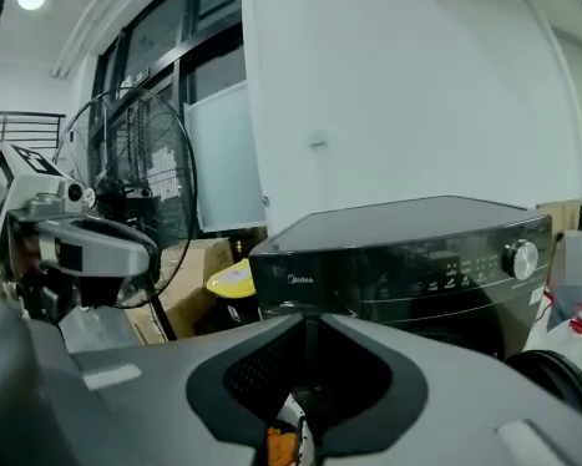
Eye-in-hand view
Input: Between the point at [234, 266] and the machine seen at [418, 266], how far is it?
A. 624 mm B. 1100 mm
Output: B. 1100 mm
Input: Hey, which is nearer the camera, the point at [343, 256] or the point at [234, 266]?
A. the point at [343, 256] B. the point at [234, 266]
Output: A. the point at [343, 256]
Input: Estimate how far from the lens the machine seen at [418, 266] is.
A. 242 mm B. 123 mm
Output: A. 242 mm
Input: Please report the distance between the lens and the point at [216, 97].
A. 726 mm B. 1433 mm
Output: B. 1433 mm
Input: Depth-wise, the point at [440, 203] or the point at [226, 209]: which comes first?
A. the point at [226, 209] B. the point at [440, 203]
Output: B. the point at [440, 203]
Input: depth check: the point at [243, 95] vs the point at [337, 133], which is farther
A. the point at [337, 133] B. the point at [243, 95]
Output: B. the point at [243, 95]
